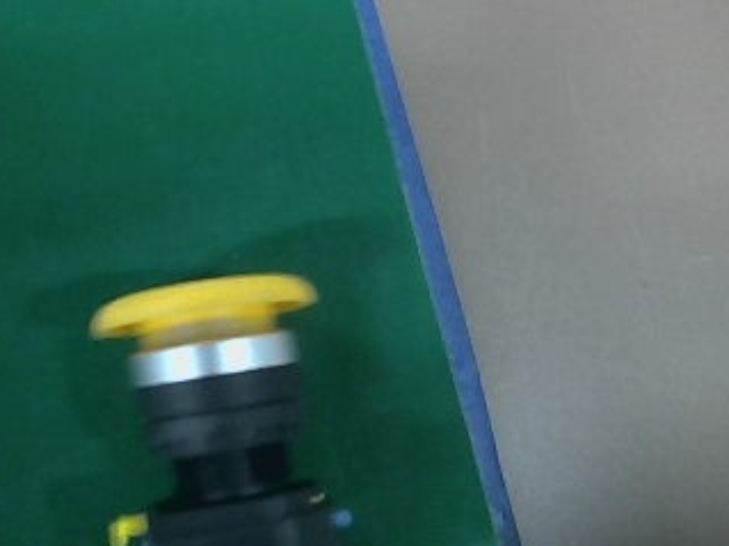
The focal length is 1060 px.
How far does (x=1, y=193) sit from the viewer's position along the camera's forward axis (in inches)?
7.61

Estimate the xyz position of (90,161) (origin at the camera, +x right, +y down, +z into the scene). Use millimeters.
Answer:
(-52, -21, 197)

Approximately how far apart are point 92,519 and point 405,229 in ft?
0.261

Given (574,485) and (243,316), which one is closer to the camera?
(243,316)

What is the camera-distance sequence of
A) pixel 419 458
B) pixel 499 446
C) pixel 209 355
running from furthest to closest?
pixel 499 446, pixel 419 458, pixel 209 355

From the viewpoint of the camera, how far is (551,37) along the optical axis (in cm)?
30.4

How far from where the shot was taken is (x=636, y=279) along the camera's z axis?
29.5 cm

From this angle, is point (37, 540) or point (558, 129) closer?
point (37, 540)

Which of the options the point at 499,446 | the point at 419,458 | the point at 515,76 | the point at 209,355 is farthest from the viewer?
the point at 515,76

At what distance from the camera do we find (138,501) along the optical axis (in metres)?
0.188

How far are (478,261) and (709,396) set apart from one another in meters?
0.071

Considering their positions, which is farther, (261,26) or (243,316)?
(261,26)

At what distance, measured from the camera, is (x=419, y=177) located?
11.38 inches

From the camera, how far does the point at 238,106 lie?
204 mm

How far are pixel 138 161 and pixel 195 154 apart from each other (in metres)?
0.011

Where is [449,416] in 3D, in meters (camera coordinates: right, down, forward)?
(0.016, 0.027, 0.200)

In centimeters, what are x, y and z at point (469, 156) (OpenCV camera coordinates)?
(2.8, -3.1, 29.3)

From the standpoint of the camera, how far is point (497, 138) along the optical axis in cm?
29.5

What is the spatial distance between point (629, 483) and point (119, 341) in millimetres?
152

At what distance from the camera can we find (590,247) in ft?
0.966

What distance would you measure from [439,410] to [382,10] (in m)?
0.137

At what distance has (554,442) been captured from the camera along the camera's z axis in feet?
0.927
